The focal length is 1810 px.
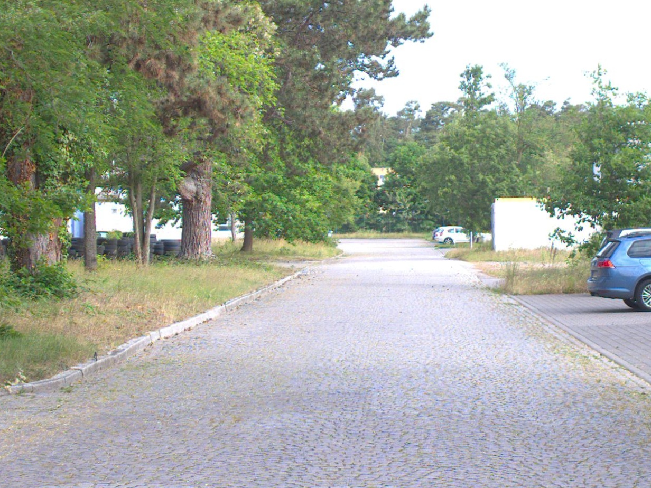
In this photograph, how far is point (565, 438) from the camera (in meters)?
13.6

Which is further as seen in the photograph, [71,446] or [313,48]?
[313,48]

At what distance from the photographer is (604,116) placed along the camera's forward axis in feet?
152

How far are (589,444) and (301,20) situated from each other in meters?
36.7

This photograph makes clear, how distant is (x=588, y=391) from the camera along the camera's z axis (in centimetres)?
1804

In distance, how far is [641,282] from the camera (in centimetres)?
3399

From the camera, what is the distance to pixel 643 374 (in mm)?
20827

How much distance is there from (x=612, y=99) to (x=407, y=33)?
10113 millimetres

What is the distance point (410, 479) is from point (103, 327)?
13.3 metres

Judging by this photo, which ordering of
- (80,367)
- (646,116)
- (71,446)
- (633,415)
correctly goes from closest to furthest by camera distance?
(71,446)
(633,415)
(80,367)
(646,116)

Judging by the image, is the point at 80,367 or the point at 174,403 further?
the point at 80,367

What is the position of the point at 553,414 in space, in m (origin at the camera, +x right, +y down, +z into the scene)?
(1.94, 1.44, 15.39)

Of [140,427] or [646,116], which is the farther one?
[646,116]

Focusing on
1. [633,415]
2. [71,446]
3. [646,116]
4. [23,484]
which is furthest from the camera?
[646,116]

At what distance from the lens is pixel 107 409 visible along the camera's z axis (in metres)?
16.1

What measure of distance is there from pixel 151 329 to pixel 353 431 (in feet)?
40.1

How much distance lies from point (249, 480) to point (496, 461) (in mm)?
1868

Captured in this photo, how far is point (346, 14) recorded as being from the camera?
163ft

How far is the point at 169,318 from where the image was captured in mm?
28216

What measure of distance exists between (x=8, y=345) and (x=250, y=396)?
4.08 meters

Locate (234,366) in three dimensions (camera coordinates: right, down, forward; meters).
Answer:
(-1.03, 1.38, 20.62)

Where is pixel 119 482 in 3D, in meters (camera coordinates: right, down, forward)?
(-1.27, 1.46, 11.16)

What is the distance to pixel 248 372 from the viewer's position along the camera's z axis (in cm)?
1976
